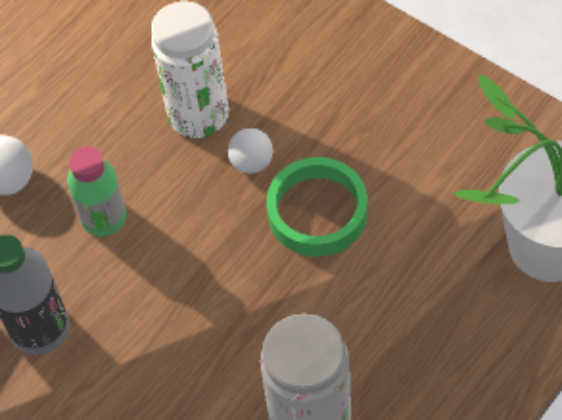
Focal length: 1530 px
distance the ball @ column 2, row 165 to the jar @ column 307, row 384 ... 1.3ft
camera depth of the jar @ column 307, row 384 ... 3.9ft
distance camera to the spot at pixel column 188, row 401 ... 4.4ft
